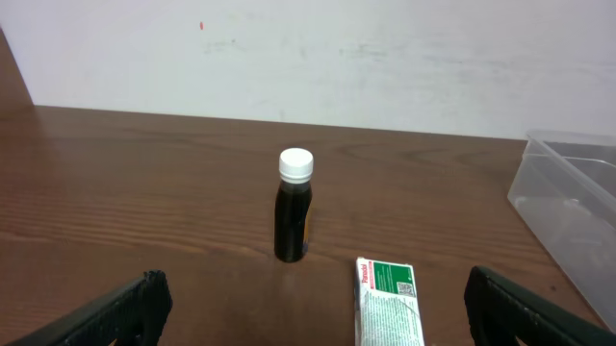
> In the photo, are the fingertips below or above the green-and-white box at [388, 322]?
Above.
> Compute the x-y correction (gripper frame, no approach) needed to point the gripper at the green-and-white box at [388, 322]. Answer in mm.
Right: 59 millimeters and down: 131 millimeters.
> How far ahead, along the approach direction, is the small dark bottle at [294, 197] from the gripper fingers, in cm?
17.2 centimeters.
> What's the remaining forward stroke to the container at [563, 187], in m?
0.227 meters.
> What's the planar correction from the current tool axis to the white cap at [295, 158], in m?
Left: 0.012 meters and down: 0.035 meters.
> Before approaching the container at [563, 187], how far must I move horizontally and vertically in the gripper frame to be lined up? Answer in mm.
Right: 276 millimeters and down: 90 millimeters.
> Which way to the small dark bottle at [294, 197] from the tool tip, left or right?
Left.
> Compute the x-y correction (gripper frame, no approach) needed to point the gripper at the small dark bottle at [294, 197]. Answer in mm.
Left: 14 millimeters and down: 70 millimeters.
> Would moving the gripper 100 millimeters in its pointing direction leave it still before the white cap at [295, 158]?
Yes.
